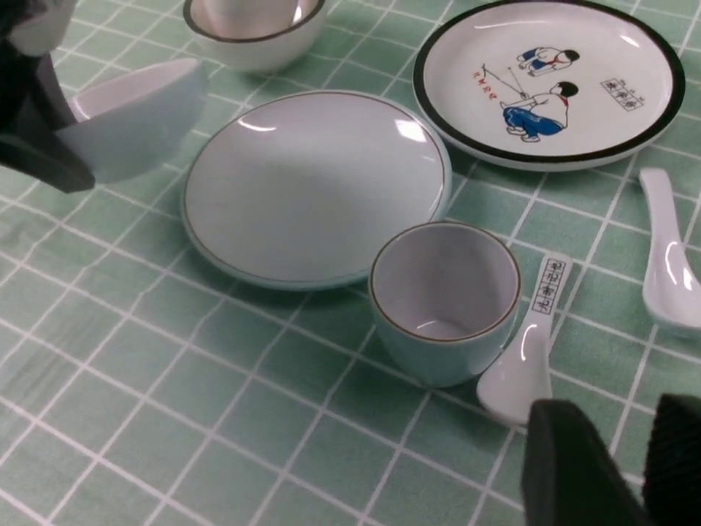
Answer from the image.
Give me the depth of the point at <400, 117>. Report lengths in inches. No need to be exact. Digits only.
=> 19
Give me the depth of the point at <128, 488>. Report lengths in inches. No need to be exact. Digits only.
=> 14
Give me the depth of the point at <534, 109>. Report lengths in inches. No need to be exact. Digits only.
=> 19
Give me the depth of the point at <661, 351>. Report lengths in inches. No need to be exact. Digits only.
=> 14
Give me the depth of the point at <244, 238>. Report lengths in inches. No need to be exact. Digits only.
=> 17
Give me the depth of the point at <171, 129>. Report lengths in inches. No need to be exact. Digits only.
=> 16
